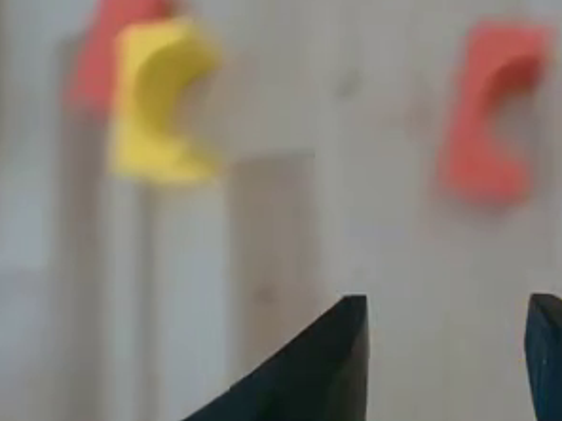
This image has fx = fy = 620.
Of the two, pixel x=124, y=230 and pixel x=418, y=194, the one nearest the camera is pixel x=418, y=194.
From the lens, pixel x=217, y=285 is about 26.4 cm away.
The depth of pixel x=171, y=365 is 26.5 cm.
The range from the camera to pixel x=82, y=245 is 29.1 cm.
